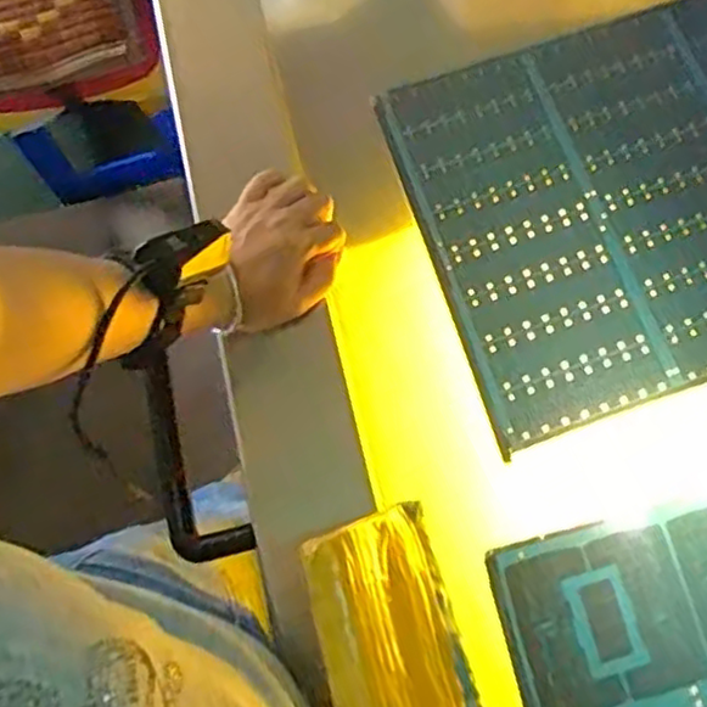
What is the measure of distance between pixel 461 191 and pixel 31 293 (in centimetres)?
37.8

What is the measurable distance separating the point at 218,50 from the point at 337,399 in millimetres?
677

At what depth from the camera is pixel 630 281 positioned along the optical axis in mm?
616

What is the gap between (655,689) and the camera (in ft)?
1.851

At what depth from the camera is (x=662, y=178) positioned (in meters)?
0.630

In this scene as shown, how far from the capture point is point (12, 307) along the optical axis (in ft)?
1.248

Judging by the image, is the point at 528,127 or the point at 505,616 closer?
the point at 505,616

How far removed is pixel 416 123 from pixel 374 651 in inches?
16.41

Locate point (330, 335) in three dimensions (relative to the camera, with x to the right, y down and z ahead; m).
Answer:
(-0.017, -0.018, 0.625)

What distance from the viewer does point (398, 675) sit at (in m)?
0.503

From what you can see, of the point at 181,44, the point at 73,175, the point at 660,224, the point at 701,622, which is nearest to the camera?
the point at 701,622

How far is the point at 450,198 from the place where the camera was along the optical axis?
2.121 feet

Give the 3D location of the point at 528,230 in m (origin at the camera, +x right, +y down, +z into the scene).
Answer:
(0.148, -0.104, 0.631)

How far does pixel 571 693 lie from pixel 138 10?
1.042 m

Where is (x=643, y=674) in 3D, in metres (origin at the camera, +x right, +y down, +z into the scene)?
(0.202, 0.218, 0.566)

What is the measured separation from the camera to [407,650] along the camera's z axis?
20.32 inches

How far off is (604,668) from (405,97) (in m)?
0.474

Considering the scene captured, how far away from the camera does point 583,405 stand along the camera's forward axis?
602 millimetres

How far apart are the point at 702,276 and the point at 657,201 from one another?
7.3cm

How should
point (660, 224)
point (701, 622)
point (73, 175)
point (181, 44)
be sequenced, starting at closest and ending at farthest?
point (701, 622)
point (660, 224)
point (181, 44)
point (73, 175)

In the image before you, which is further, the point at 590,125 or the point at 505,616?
the point at 590,125

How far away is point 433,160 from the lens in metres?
0.654

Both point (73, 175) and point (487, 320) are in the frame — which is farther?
point (73, 175)
